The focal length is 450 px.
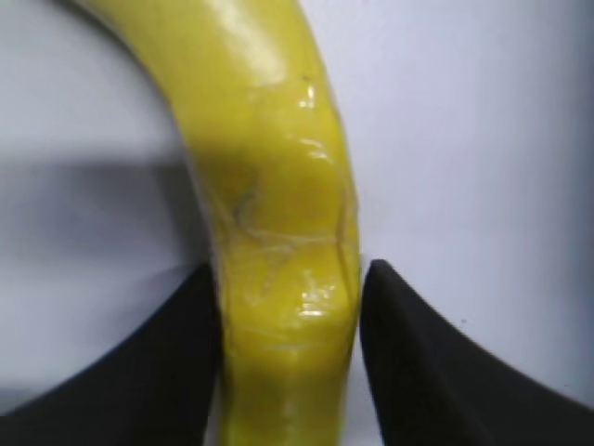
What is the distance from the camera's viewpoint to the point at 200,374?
95 mm

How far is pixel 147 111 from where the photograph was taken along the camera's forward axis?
10.8cm

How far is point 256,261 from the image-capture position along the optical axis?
92 millimetres

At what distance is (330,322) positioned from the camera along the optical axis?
0.310 ft

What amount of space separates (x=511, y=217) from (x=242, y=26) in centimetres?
8.9

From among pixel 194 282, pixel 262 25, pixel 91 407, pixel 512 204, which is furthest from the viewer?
pixel 512 204

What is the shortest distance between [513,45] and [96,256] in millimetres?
117

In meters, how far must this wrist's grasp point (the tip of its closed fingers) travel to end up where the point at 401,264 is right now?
0.03

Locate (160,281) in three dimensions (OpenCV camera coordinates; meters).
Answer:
(-0.036, 0.019, 0.117)

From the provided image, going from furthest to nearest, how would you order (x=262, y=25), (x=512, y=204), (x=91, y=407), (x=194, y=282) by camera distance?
(x=512, y=204) > (x=194, y=282) > (x=262, y=25) > (x=91, y=407)

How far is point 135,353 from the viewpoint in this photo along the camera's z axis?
0.256ft

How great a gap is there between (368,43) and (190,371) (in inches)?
3.30

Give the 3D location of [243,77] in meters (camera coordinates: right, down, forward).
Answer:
(-0.010, -0.023, 0.083)

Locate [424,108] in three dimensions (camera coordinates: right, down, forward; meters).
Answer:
(0.032, -0.025, 0.117)

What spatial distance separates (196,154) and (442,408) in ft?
0.20

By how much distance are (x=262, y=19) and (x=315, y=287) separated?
5.3 centimetres

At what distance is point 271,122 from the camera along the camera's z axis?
0.09 metres

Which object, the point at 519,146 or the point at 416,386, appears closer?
the point at 416,386

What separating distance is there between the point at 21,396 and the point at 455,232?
0.400ft

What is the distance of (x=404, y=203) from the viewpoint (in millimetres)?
121

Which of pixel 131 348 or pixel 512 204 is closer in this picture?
pixel 131 348

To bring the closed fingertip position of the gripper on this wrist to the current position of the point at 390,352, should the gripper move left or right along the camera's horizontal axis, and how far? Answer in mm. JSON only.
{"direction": "right", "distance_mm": 20}

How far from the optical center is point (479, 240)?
0.13 metres

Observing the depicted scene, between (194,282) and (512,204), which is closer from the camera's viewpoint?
(194,282)

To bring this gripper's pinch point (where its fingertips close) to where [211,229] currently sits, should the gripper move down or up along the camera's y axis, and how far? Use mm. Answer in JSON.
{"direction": "up", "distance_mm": 20}

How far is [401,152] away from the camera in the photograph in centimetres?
11.8

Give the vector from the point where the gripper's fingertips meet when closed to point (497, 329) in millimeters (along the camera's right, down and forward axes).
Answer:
(59, 10, 12)
